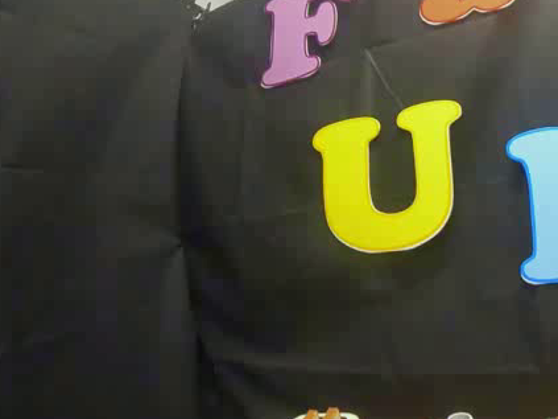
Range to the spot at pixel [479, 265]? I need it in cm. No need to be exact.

The depth of the spot at pixel [479, 265] is 60 cm.

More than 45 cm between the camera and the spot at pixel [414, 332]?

yes

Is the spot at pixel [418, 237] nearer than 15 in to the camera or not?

no

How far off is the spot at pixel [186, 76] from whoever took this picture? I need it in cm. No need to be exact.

The estimated depth of the spot at pixel [186, 76] from the camera is 96 cm.

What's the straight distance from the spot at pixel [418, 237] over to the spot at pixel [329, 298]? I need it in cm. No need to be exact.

The 3D distance between the spot at pixel [418, 237] and the spot at pixel [329, 298] comes to 21 cm.

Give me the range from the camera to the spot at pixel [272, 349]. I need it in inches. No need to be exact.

Seen from the camera, the spot at pixel [272, 349] lies at a depth of 32 in.

